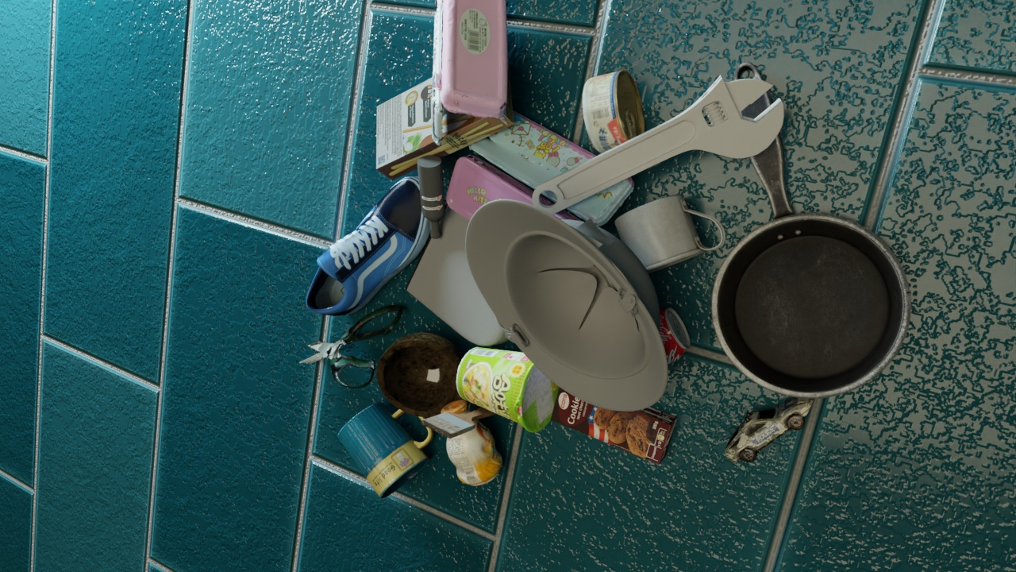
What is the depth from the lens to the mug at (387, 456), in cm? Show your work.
Edge pixels: (357, 413), (410, 476)
True size parallel to the image plane ~ 11.4 cm
Size in pixels = sqrt((410 - 357)**2 + (476 - 413)**2) = 82 px
Focal length ~ 730 px
Depth = focal length * true size / size in pixels = 730 * 11.4 / 82 = 101.5 cm
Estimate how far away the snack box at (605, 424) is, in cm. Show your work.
Edge pixels: (555, 406), (670, 441)
True size parallel to the image plane ~ 14.5 cm
Size in pixels = sqrt((670 - 555)**2 + (441 - 406)**2) = 120 px
Depth = focal length * true size / size in pixels = 730 * 14.5 / 120 = 88.2 cm
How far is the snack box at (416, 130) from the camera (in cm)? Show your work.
Edge pixels: (381, 172), (510, 113)
True size parallel to the image plane ~ 17.8 cm
Size in pixels = sqrt((510 - 381)**2 + (172 - 113)**2) = 142 px
Depth = focal length * true size / size in pixels = 730 * 17.8 / 142 = 91.5 cm
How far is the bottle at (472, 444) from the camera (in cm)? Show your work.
Edge pixels: (450, 402), (487, 483)
True size parallel to the image plane ~ 11.5 cm
Size in pixels = sqrt((487 - 450)**2 + (483 - 402)**2) = 89 px
Depth = focal length * true size / size in pixels = 730 * 11.5 / 89 = 94.3 cm
